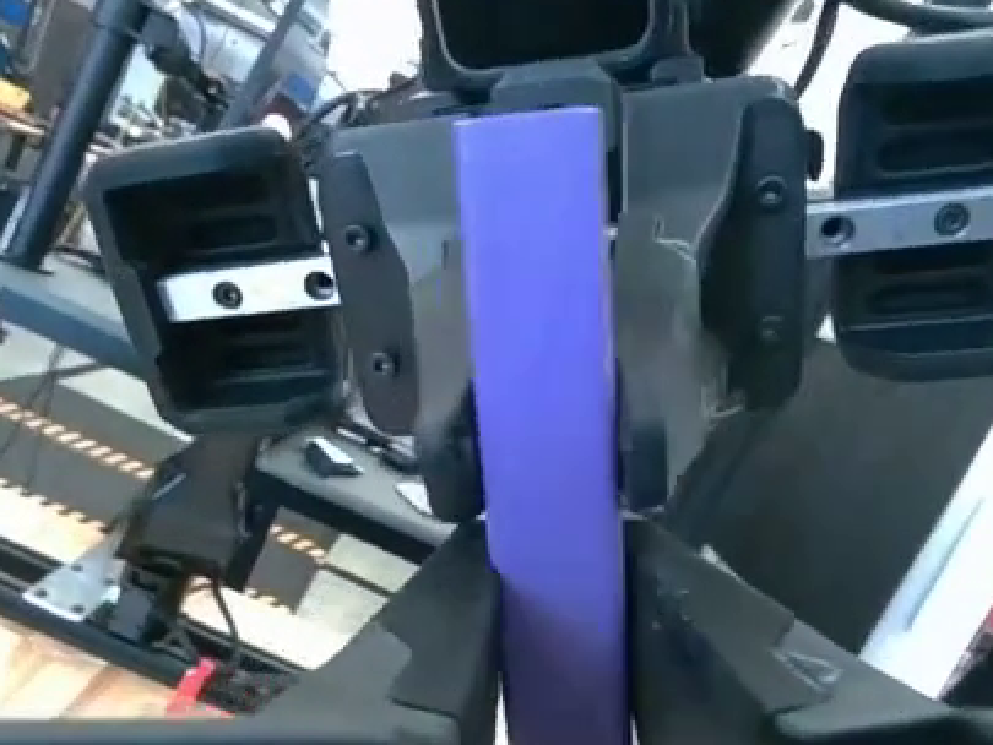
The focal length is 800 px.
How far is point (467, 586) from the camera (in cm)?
8.4
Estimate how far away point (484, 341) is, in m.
0.085
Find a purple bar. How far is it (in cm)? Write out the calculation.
Position in the image: (525, 153)
Edge pixels: (481, 452), (613, 443)
Size in the image = sqrt((613 - 481)^2 + (452 - 443)^2) = 132 px
True size: about 1.4 cm
Depth = focal length * true size / size in the image = 800 * 1.4 / 132 = 8.5 cm
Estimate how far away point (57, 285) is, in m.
1.045
